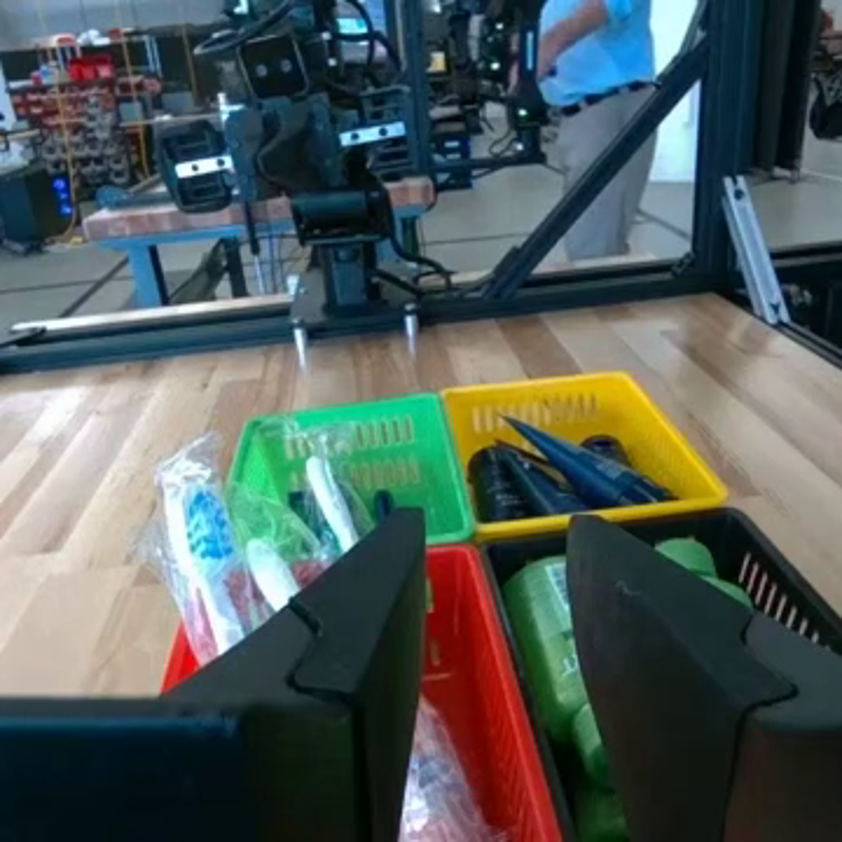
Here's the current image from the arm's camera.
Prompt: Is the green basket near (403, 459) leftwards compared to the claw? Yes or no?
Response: Yes.

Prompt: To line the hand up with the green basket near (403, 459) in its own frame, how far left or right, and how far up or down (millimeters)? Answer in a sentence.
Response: It's 28 millimeters to the left and 118 millimeters down in the gripper's frame.

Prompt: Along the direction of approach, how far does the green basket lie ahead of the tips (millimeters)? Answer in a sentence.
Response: The fingertips would draw level with the green basket after a forward move of 326 millimeters.

